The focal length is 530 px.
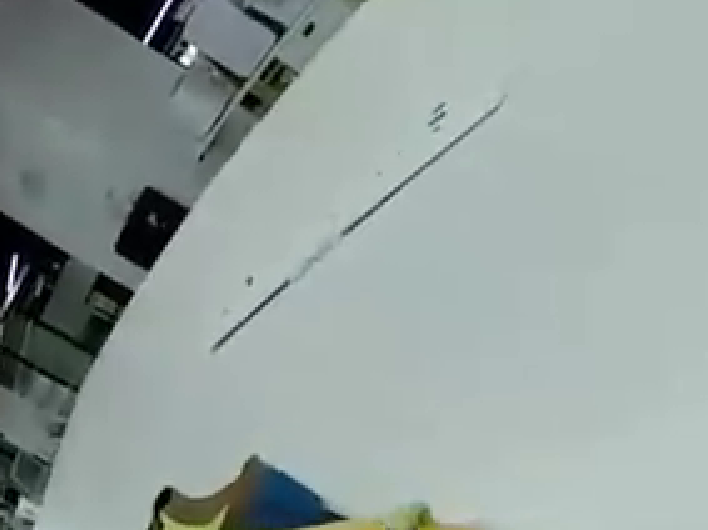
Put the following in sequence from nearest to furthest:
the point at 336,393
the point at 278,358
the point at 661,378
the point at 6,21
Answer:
the point at 661,378
the point at 336,393
the point at 278,358
the point at 6,21

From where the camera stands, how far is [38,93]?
2432 mm

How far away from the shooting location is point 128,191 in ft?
8.750

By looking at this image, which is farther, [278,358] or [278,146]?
[278,146]

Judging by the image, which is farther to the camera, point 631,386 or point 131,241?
point 131,241

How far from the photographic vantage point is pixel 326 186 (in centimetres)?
37.8

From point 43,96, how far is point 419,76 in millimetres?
2856

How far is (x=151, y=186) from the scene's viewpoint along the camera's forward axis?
8.771ft

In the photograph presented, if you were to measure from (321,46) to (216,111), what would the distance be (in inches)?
25.36

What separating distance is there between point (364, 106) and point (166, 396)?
1.050 ft

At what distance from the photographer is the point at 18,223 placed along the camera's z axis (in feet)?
9.945

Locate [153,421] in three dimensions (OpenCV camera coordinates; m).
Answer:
(-0.195, 0.149, 0.469)

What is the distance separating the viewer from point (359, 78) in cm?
49.3

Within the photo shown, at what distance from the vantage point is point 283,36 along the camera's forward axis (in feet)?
6.902

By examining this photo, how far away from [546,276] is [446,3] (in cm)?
33.9

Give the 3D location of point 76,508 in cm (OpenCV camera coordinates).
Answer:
(-42.9, 36.3, 66.1)

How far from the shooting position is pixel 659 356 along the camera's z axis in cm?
10.3

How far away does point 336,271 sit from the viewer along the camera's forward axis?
0.285 metres

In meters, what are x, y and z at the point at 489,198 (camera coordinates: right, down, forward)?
(0.052, -0.026, 0.197)

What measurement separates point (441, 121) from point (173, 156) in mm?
2793

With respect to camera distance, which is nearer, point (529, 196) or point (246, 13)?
point (529, 196)

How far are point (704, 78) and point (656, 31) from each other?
0.139 feet

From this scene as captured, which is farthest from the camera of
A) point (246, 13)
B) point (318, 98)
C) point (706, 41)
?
point (246, 13)
